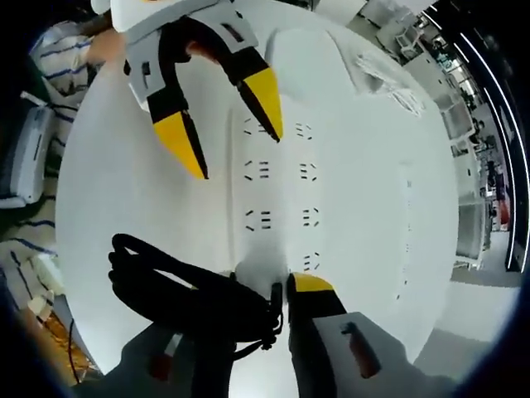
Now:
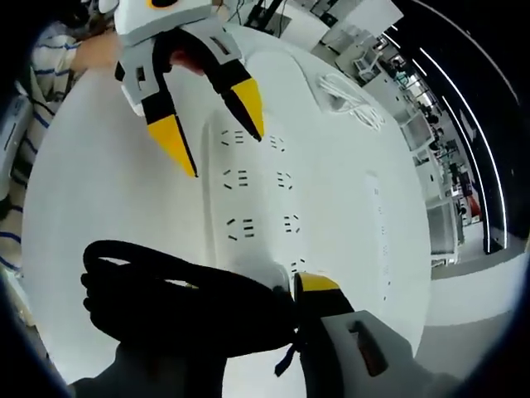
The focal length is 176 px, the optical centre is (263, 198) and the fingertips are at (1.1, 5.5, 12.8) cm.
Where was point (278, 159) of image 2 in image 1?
[304, 149]
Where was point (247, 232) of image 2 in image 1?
[264, 224]
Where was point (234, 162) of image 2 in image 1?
[256, 152]
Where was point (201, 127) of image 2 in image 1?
[225, 113]
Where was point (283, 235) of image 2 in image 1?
[300, 228]
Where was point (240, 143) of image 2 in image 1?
[263, 132]
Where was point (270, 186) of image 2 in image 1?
[291, 178]
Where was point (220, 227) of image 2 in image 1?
[239, 217]
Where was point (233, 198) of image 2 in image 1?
[253, 190]
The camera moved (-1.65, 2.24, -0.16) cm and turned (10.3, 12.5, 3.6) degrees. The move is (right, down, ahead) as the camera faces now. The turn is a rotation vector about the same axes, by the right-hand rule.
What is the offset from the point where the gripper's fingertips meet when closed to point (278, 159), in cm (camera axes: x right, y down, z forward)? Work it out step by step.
Same point in image 1: (304, 149)
Lens distortion: too large to triangulate
Depth ≈ 18.6 cm
Right of the camera = (x - centre x) · depth / focal length = (278 - 263) · 18.6 / 176 = 1.6 cm
Down from the camera = (y - centre y) · depth / focal length = (159 - 198) · 18.6 / 176 = -4.1 cm
From the fingertips = (right, down, depth) - fingertips = (1.6, -4.1, 18.6) - (1.1, 5.5, 12.8) = (0.5, -9.6, 5.8) cm
Would closing now pinch that exact spot? no
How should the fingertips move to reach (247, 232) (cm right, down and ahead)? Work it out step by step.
Same point in image 1: (264, 224)
Lens distortion: small
Without the rotation = (264, 224) rotated by (-10.3, -12.5, -3.6) degrees = (227, 260)
Shift in y = 260 - 232 = 28 px
Pixels from centre = 260 - 198 = 62 px
Depth = (focal length · move down - pixels from centre · move ahead) / shift = (176 · 2.24 - 62 · (-0.16)) / 28 = (394.24 - (-9.92)) / 28 = 404.16 / 28 = 14.4 cm
Right of the camera = (x - centre x) · depth / focal length = (247 - 263) · 14.4 / 176 = -1.3 cm
Down from the camera = (y - centre y) · depth / focal length = (232 - 198) · 14.4 / 176 = 2.8 cm
From the fingertips = (right, down, depth) - fingertips = (-1.3, 2.8, 14.4) - (1.1, 5.5, 12.8) = (-2.4, -2.7, 1.6) cm
Would closing now pinch that exact spot? no
